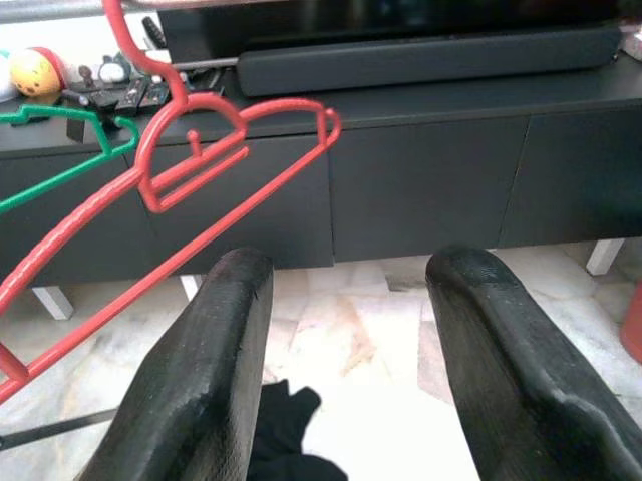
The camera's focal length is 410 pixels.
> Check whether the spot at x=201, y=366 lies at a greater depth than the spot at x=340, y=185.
nope
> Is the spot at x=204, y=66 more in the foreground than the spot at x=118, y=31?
nope
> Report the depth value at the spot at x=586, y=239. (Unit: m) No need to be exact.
The distance from the camera to the spot at x=586, y=239 comes out to 0.91 metres.
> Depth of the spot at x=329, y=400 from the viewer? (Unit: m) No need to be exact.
From the viewpoint of this photo, the spot at x=329, y=400 is 0.89 metres away.
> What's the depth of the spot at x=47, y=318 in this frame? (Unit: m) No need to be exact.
The distance between the lens and the spot at x=47, y=318 is 1.13 metres.
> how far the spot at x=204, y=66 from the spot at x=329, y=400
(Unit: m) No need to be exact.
Straight-line distance, the spot at x=204, y=66 to the spot at x=329, y=400: 0.80 metres.
